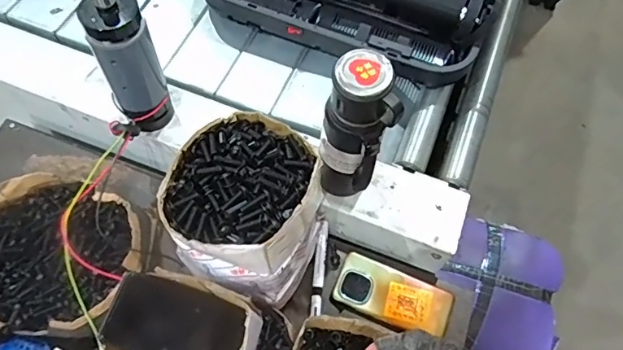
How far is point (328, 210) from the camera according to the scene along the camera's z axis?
0.709 meters

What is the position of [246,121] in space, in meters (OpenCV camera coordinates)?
(-0.072, -0.060, 0.538)

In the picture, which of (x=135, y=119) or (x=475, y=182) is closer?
(x=135, y=119)

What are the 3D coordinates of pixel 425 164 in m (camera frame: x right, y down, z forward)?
(0.173, -0.015, 0.727)

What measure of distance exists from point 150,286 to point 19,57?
0.520 metres

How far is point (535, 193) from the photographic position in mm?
1523

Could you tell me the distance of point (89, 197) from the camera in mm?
679

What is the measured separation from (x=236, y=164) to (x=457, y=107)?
437mm

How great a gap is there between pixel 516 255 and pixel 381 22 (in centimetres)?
62.1

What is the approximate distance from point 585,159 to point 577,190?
10.1 cm

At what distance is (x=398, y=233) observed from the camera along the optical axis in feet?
2.223

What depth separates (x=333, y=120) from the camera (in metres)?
0.551

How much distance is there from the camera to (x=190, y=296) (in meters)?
0.540

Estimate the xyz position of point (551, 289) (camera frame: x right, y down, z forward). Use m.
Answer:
(0.534, 0.254, 1.067)

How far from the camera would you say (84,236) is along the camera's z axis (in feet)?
2.165

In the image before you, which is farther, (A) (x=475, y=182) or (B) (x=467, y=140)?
(A) (x=475, y=182)

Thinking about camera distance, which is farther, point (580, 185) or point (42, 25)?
point (580, 185)

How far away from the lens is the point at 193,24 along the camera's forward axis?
0.841 m

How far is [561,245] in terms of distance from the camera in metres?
1.519

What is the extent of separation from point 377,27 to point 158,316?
0.579 metres

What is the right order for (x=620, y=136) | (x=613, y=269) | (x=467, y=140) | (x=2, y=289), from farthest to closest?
(x=620, y=136)
(x=613, y=269)
(x=467, y=140)
(x=2, y=289)

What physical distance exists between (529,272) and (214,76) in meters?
0.801

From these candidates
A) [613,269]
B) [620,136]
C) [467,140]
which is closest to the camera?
[467,140]
